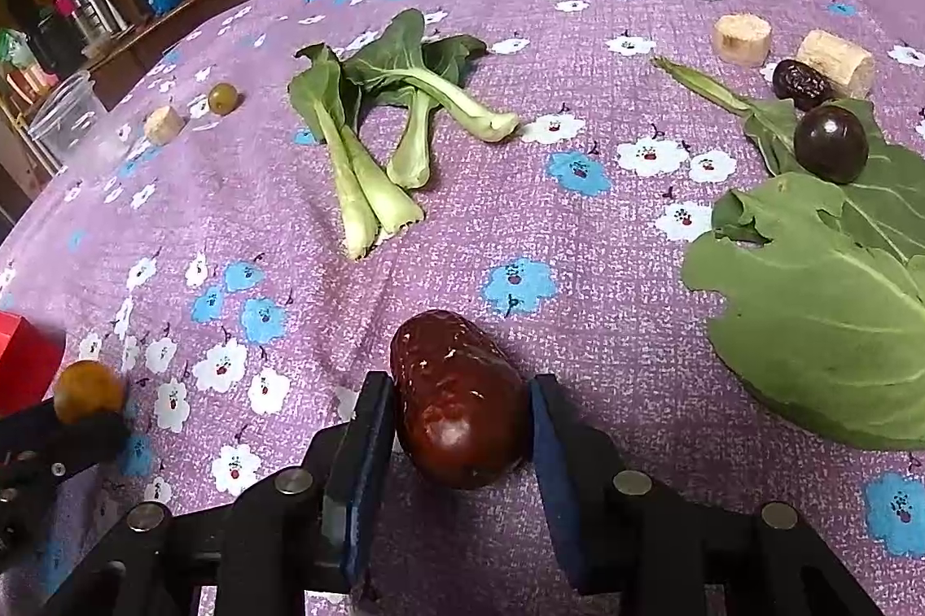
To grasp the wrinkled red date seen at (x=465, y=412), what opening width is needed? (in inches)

1.1 in

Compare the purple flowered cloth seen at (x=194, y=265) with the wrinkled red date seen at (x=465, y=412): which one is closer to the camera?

The wrinkled red date

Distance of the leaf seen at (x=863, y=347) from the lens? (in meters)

0.098 m

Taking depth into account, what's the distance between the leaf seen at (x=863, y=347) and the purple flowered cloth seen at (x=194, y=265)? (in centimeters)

26.4 cm

